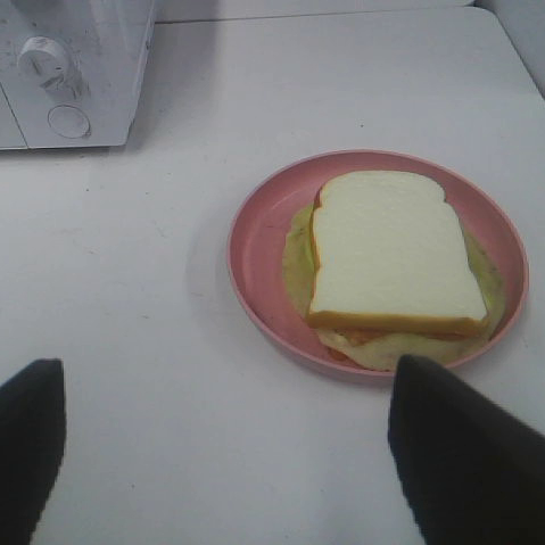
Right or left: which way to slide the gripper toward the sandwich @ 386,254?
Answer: right
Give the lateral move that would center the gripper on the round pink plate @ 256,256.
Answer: 2.9cm to the right
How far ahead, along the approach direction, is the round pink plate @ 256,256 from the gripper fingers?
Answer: 31.2cm
